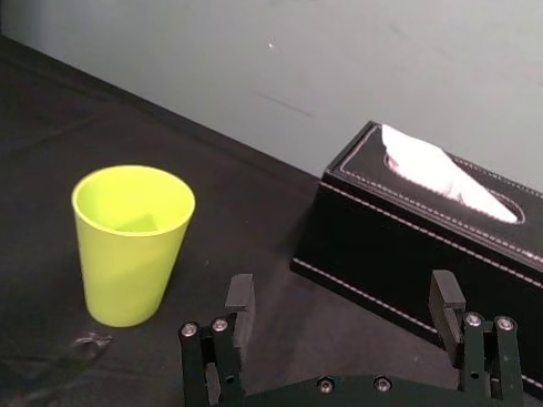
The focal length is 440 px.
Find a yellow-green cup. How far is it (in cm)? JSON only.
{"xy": [134, 210], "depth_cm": 27.7}
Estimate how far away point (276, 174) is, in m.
0.462
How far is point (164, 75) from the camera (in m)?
0.825
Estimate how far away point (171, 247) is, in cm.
24.2
